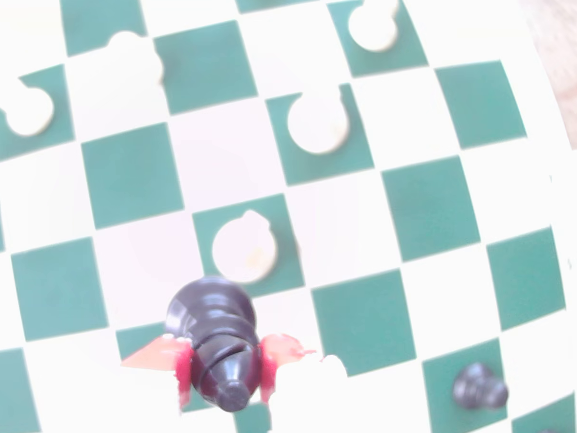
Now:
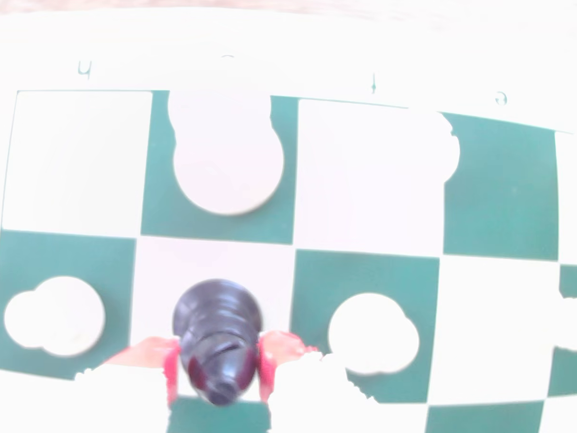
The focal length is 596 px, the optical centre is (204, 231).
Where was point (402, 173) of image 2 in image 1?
[41, 32]
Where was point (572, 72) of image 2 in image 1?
out of view
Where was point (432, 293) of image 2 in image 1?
[67, 82]
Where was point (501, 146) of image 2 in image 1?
out of view
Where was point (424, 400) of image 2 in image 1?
[77, 140]
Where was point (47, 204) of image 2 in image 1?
out of view
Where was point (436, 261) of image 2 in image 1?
[66, 66]
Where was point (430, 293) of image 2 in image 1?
[65, 82]
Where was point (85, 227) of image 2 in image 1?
out of view
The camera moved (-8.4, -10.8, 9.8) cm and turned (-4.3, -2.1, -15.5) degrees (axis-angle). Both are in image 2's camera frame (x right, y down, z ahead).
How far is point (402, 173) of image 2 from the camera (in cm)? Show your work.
Match in image 1: (41, 32)
Lens distortion: too large to triangulate
Estimated depth ≈ 13.9 cm
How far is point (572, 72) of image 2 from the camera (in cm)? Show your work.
Match in image 1: out of view, so can't triangulate
Estimated depth ≈ 13.7 cm
